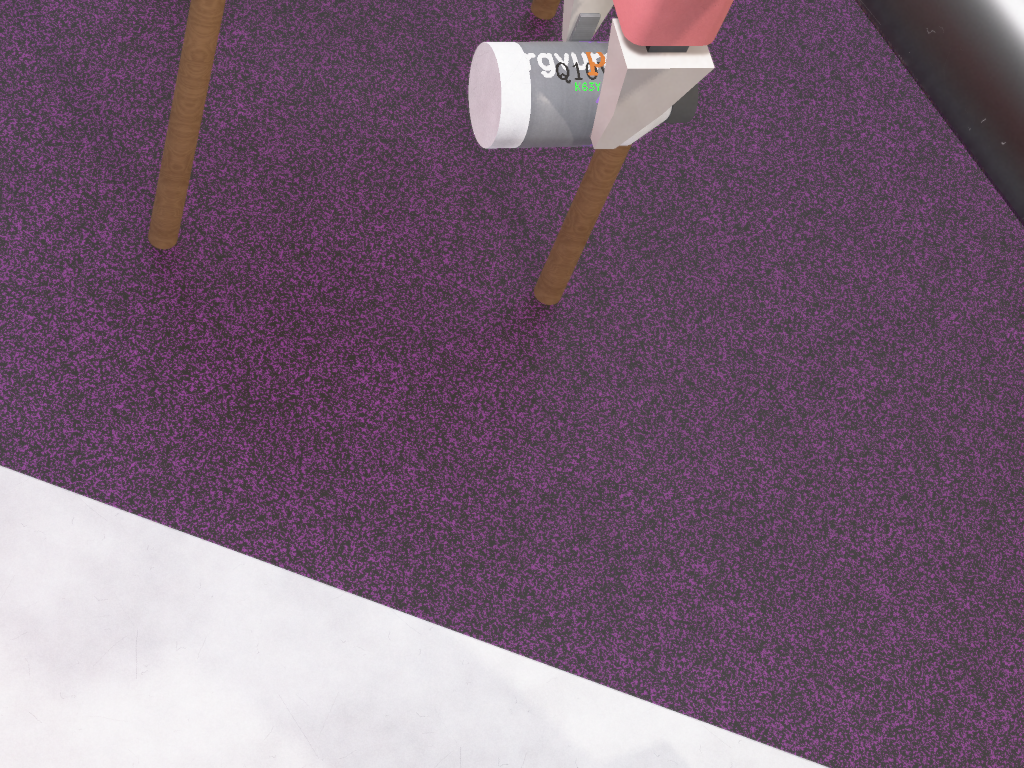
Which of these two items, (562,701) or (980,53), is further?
(562,701)

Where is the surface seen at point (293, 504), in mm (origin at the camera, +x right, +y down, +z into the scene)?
(-196, 108, 1943)

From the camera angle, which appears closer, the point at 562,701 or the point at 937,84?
the point at 937,84

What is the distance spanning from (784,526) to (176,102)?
0.69m

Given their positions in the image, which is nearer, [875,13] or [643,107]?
[875,13]

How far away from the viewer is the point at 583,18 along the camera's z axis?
1.06 metres

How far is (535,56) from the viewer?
3.426 ft

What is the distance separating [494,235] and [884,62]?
55.9 cm

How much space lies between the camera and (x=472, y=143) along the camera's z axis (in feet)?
7.30

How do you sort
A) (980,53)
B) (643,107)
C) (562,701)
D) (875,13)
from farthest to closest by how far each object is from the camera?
1. (562,701)
2. (643,107)
3. (875,13)
4. (980,53)

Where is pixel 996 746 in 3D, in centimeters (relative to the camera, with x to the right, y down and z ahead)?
(44.5, 33.3, 198.7)

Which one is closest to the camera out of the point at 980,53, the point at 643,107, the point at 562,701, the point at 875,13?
the point at 980,53

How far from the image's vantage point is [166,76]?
2.17 meters

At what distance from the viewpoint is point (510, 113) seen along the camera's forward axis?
103.7 centimetres

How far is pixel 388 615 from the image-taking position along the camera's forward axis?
1.20 metres

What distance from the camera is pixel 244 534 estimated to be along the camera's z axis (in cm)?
191.4

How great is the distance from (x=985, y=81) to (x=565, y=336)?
138.9cm

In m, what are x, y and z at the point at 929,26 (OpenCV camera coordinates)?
(0.146, -0.125, 0.756)

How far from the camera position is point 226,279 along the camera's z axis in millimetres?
2058

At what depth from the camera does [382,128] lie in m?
2.21

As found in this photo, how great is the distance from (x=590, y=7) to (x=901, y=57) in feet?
1.00

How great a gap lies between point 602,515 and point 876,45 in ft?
2.44

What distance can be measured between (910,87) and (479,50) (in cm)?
145.4
